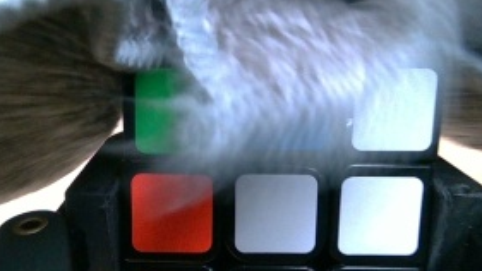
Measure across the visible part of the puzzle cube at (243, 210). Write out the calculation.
Physical span ~ 6.3 cm
Edges: (119, 210), (429, 210)
Span in the image = 429 - 119 = 310 px
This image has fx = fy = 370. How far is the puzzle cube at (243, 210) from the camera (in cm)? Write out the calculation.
Depth = focal length * physical span / span in the image = 370 * 6.3 / 310 = 7.5 cm
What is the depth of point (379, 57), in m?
0.071
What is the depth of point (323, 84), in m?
0.070
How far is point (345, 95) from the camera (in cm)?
7.1
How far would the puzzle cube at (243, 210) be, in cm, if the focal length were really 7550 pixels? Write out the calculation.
Depth = focal length * physical span / span in the image = 7550 * 6.3 / 310 = 153.4 cm
